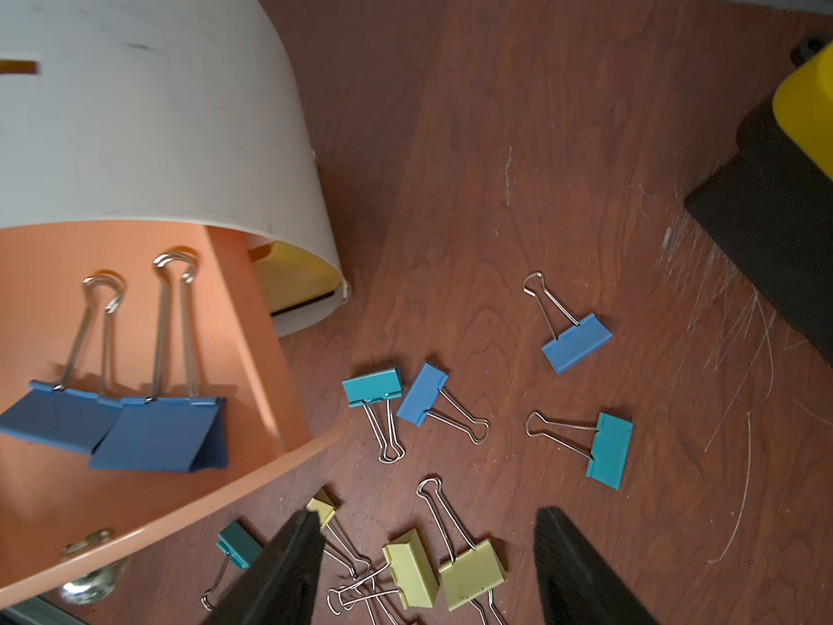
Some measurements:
**For alignment with the peach drawer at (15,497), is a left correction of the hand required?
A. Yes
B. No**
A

**For alignment with the blue binder clip at (168,433), is a left correction of the hand required?
A. No
B. Yes**
B

**tcp to the peach drawer at (15,497) along the approach axis, how far
A. 0.123 meters
B. 0.040 meters
C. 0.023 meters
D. 0.070 meters**
D

**Suppose you drive the end effector forward by 0.03 meters. Would you still come up short of the blue binder clip at (168,433)?
A. Yes
B. No**
A

